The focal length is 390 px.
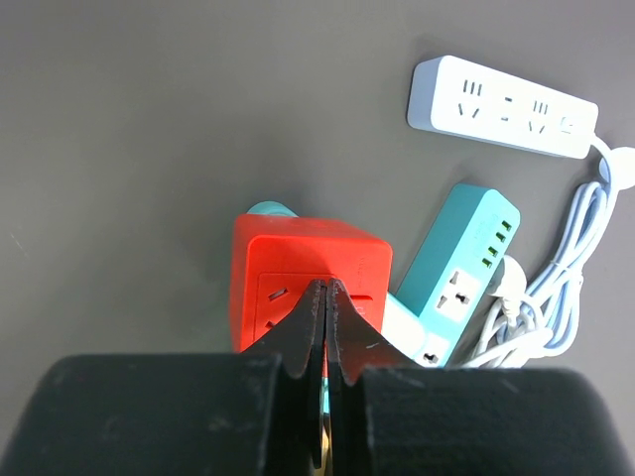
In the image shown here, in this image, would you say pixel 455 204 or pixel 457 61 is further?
pixel 455 204

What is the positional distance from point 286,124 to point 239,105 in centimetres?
2.8

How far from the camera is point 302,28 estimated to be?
0.209 m

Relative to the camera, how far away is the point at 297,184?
23.0 cm

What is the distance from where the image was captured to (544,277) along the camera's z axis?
34.2 cm

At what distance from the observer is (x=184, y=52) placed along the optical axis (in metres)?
0.187

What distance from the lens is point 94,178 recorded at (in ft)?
0.601

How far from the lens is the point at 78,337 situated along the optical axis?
197mm

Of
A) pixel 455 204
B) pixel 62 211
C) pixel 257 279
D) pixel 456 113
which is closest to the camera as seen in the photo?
pixel 257 279

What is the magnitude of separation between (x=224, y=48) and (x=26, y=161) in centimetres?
10.6

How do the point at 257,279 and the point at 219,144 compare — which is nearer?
the point at 257,279

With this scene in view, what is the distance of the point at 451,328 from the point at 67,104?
262 millimetres

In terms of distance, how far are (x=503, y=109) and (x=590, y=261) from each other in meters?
0.236

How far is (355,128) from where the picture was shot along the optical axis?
238 mm

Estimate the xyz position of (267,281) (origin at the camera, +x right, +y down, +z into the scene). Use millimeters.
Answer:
(-20, 16, 142)

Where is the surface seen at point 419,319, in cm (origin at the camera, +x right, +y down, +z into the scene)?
(6.4, 5.4, 25.8)

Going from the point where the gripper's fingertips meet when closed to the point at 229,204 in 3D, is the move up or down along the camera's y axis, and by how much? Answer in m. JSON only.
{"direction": "up", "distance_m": 0.038}

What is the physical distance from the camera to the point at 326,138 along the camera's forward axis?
231 millimetres

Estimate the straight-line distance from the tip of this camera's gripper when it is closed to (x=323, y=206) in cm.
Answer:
10.0

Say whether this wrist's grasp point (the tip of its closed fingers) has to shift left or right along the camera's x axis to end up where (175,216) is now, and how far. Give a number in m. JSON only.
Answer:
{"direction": "left", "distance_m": 0.079}

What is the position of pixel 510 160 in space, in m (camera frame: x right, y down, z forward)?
(0.149, -0.062, 0.304)

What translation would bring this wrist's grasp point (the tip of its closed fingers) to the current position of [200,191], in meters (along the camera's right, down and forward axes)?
(-0.066, -0.044, 0.057)

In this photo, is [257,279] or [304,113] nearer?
[257,279]

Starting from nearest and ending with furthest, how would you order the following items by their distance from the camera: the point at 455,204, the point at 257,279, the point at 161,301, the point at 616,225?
the point at 257,279 < the point at 161,301 < the point at 455,204 < the point at 616,225

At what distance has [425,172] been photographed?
0.886ft

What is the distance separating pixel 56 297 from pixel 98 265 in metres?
0.024

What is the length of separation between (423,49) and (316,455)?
24.5 centimetres
